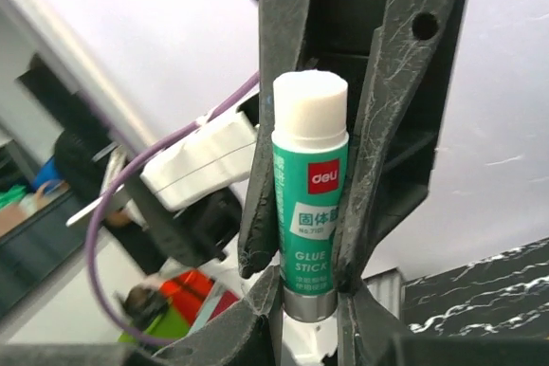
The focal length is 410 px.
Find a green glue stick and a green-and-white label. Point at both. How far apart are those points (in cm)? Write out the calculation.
Green glue stick: at (308, 136), depth ~ 9.6 cm
Green-and-white label: at (308, 173), depth ~ 10.0 cm
Gap in the image plane ~ 0.8 cm
Depth gap = 10.0 - 9.6 = 0.4 cm
Distance = sqrt(gap in the image plane**2 + depth gap**2) = sqrt(0.8**2 + 0.4**2) = 0.9 cm
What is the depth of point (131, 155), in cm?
73.6
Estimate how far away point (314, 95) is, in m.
0.09
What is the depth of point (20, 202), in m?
2.08
